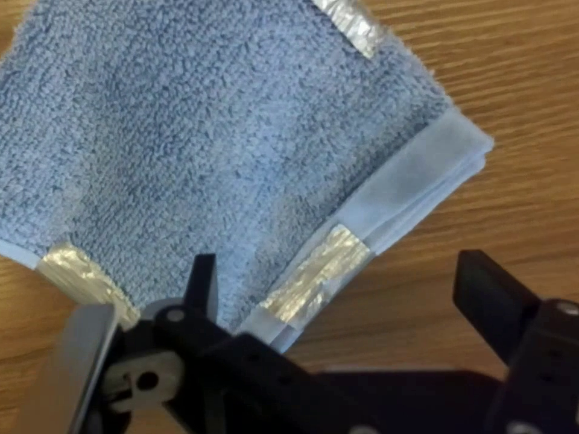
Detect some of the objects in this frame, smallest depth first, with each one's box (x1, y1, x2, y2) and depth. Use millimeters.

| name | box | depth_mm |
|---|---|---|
| silver foil object | [36, 243, 141, 330] | 195 |
| silver foil object | [259, 224, 374, 330] | 195 |

